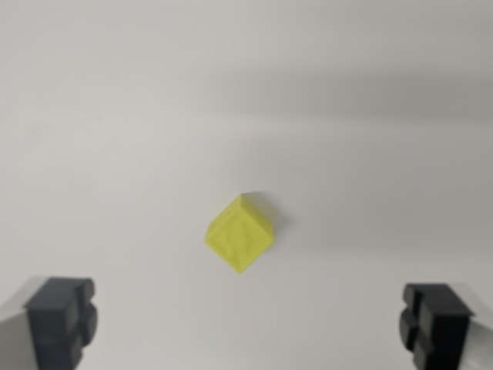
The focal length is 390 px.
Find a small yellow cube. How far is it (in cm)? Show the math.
Pixel: (239, 233)
Endpoints: (220, 255), (261, 213)
Size in the image = √((261 - 220)² + (255 - 213)²) = 59 px
Real size ≈ 6.6 cm
Distance = focal length · real size / size in the image = 390 · 6.6 / 59 = 43.6 cm
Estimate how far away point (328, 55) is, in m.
0.411
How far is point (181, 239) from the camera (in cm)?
45.3
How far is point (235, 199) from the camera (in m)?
0.442
